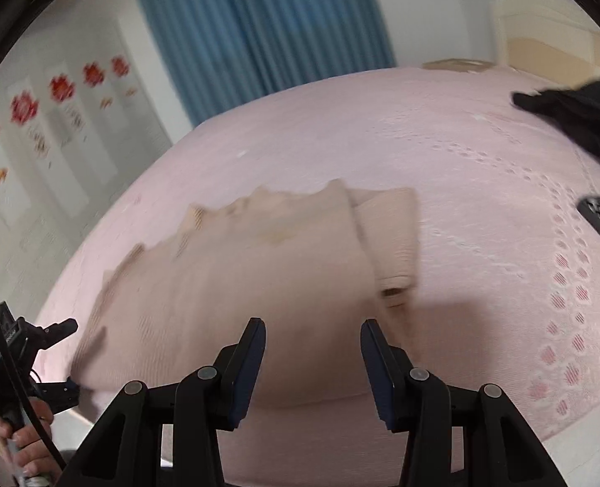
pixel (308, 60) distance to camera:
1.73 m
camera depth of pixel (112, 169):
1.57 m
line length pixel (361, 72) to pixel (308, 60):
0.77 m
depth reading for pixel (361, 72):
1.24 m
